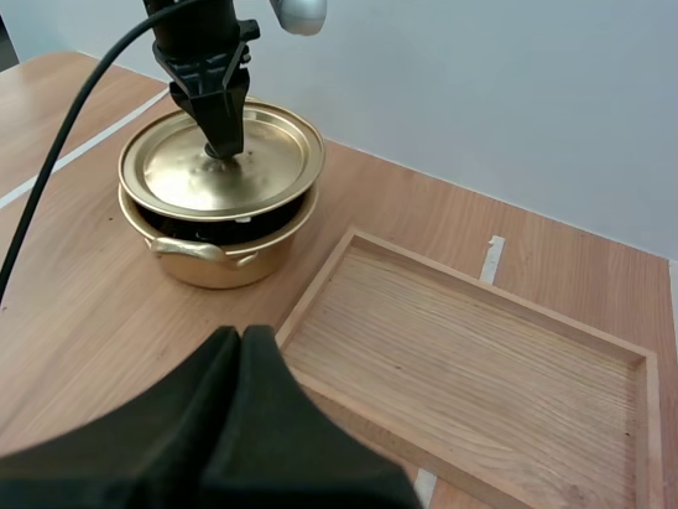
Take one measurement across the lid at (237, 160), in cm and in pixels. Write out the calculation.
Actual span ≈ 16.6 cm
Opposite edges: (120, 179), (323, 147)
Span in pixels = √((323 − 120)² + (179 − 147)²) = 206 px
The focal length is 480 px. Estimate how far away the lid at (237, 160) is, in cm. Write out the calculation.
Depth = focal length × actual span / span in pixels = 480 × 16.6 / 206 = 38.7 cm
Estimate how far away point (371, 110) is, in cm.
53.3
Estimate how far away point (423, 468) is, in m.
0.314
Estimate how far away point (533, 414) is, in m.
0.340
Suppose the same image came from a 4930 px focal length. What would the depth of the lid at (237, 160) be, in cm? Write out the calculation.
Depth = focal length × actual span / span in pixels = 4930 × 16.6 / 206 = 397.3 cm
